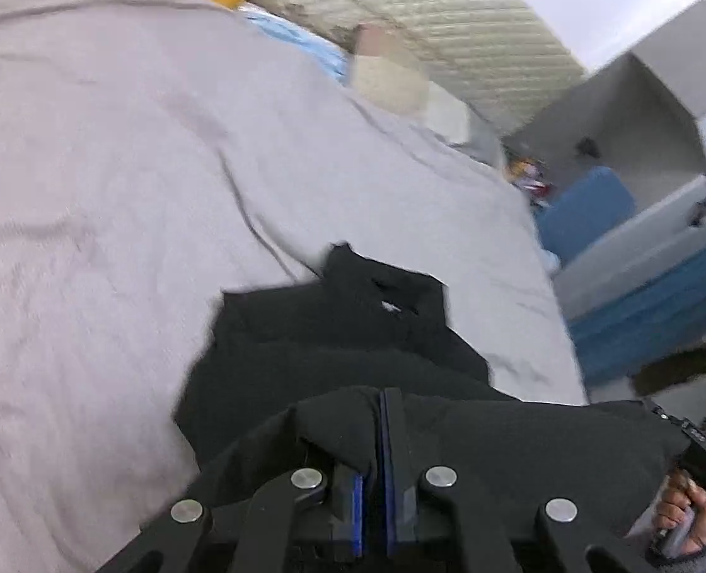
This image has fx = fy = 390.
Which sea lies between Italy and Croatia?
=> The Adriatic Sea lies between Italy and Croatia.
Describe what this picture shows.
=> A gripper is holding part of a black garment that is spread over a pale bed, with a person's hand on another gripper at the right edge.
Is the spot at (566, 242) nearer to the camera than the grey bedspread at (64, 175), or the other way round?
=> grey bedspread at (64, 175)
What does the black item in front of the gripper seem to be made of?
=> Soft fabric
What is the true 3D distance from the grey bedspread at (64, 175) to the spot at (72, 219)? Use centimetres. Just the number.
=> 7.1
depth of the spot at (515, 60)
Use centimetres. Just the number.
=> 109.1
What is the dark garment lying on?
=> It is lying on a bed covered with a pale, slightly wrinkled sheet.
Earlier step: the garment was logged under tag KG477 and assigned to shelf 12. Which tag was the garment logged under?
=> KG477
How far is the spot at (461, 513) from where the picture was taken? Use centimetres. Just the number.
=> 6.4
